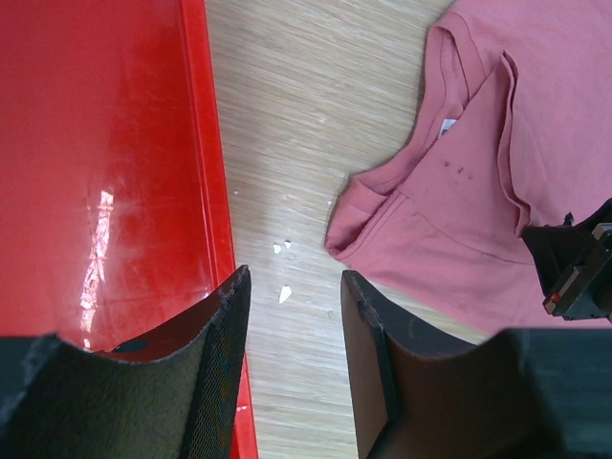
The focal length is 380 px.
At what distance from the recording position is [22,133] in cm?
28.0

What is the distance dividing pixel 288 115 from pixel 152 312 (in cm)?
20.1

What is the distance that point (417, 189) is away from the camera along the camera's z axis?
1.099 ft

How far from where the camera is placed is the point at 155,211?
0.305m

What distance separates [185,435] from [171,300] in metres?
0.267

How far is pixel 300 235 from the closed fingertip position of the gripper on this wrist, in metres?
0.183

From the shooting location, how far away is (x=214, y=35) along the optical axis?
30.0 cm

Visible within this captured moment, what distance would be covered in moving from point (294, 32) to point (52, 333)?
0.316 metres

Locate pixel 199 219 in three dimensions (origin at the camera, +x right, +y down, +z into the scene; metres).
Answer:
(-0.089, -0.010, 0.312)

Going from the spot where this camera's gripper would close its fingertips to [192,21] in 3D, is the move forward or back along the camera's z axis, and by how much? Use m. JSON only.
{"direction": "forward", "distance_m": 0.080}

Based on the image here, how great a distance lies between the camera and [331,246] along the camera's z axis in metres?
0.334

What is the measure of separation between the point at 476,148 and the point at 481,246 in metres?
0.093

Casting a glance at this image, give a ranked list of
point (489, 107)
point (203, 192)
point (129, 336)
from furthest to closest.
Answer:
point (489, 107)
point (129, 336)
point (203, 192)

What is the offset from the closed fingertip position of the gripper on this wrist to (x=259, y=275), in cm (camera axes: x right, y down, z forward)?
(-3.8, 2.0, 17.9)

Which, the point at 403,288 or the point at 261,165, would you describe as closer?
the point at 261,165

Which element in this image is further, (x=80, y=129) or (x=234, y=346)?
(x=80, y=129)

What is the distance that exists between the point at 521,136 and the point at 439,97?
9.5cm

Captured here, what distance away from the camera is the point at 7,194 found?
0.283 meters

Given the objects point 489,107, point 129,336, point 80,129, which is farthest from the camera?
point 489,107

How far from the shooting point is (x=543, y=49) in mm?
356

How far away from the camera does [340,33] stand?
31.9 cm

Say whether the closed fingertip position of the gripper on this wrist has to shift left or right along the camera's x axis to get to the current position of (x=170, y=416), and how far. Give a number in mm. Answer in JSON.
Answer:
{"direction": "left", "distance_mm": 17}

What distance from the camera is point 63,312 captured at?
0.985ft

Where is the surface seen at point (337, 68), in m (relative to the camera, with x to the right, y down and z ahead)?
(0.026, -0.140, 0.322)

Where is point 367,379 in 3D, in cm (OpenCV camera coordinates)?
(1.5, 3.6, 9.1)

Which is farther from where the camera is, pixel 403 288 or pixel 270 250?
pixel 403 288

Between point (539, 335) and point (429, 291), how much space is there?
1.125 feet
